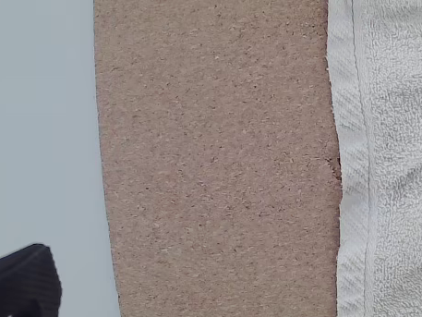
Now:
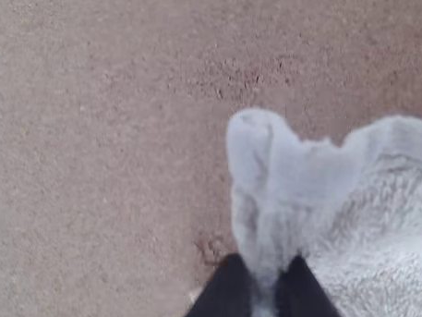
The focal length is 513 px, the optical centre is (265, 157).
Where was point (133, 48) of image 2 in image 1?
[254, 6]
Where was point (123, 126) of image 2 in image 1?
[254, 66]
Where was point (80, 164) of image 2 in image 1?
[219, 102]
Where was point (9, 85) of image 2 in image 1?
[147, 48]
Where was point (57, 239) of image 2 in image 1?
[201, 173]
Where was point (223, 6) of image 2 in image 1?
out of view
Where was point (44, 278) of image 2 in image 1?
[189, 213]
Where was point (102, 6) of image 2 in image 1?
out of view
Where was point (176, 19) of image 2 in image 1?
out of view
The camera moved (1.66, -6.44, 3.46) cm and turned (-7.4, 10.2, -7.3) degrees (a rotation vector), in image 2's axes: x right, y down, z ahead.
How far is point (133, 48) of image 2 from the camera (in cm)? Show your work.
Same point in image 1: (254, 6)
Lens distortion: too large to triangulate
Depth ≈ 19.3 cm
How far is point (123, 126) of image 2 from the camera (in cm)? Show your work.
Same point in image 1: (254, 66)
Lens distortion: too large to triangulate
Depth ≈ 19.6 cm
